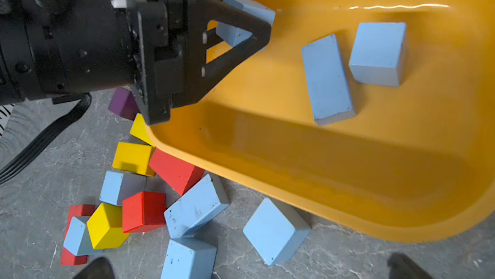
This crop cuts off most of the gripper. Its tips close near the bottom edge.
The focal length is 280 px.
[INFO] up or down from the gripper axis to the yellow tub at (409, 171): down
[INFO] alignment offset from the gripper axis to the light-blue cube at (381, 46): right 8.3 centimetres, up 3.9 centimetres
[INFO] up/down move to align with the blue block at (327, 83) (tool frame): up 0.9 centimetres
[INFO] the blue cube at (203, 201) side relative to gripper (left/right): left
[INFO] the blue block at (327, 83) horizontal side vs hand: right
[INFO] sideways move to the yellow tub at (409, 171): right 10.0 centimetres
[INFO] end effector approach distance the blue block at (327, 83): 13.3 centimetres
